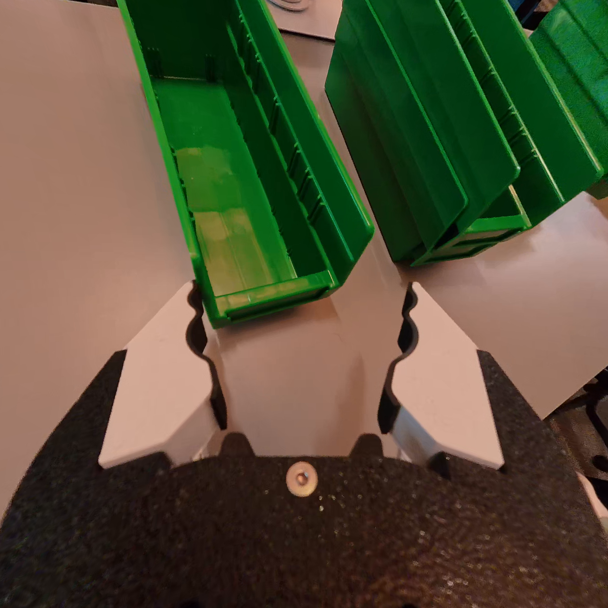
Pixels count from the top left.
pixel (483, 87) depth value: 24.7 cm.
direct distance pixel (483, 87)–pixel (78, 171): 37.7 cm.
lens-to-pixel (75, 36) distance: 25.2 cm.
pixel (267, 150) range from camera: 23.0 cm.
